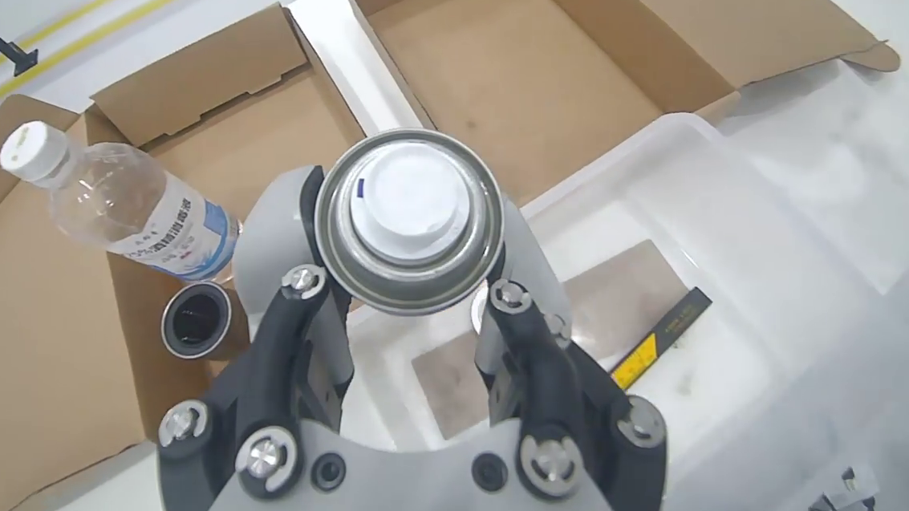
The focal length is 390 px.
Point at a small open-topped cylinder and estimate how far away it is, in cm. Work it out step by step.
Location: (197, 318)
Opposite edges: (204, 281), (204, 357)
Size in pixels = 357 - 281 = 76 px
True size ≈ 5.0 cm
Depth = focal length × true size / size in pixels = 390 × 5.0 / 76 = 25.7 cm
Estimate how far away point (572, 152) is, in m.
0.346
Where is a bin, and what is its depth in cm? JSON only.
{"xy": [706, 128], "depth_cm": 23.5}
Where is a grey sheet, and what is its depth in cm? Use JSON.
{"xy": [625, 283], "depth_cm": 29.4}
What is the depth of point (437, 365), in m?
0.288
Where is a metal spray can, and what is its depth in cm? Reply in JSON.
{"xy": [409, 235], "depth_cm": 8.9}
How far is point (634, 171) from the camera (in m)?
0.262
